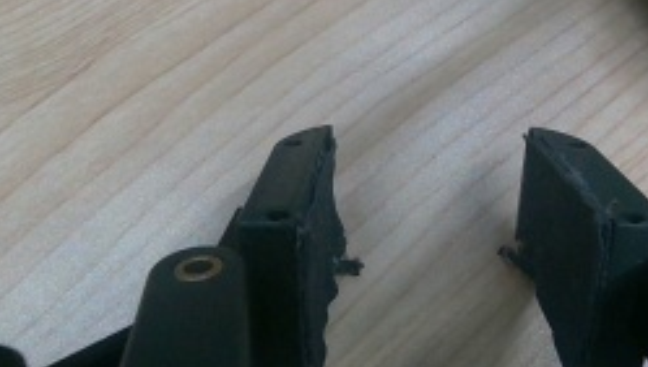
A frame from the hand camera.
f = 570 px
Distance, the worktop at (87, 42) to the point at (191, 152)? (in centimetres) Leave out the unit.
4.0
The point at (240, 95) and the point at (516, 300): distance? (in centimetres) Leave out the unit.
7.1
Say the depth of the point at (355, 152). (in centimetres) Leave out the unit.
11.8
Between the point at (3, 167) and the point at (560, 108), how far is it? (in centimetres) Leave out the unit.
11.8
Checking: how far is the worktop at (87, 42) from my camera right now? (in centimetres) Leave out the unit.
13.4
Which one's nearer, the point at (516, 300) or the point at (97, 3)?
point at (516, 300)
